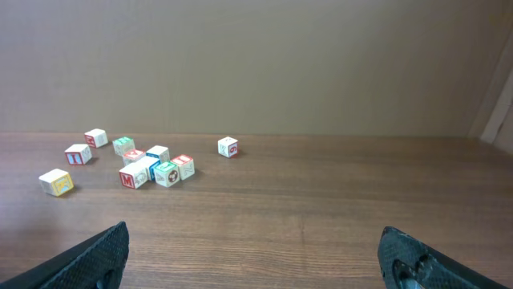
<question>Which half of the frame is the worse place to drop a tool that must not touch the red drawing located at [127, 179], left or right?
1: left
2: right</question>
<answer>1</answer>
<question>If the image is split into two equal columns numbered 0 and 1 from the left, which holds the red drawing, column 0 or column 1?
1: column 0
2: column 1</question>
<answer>1</answer>
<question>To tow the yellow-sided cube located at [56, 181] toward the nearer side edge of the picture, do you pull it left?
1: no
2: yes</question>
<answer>2</answer>
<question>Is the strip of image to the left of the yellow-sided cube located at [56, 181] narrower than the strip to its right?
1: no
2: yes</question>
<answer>2</answer>
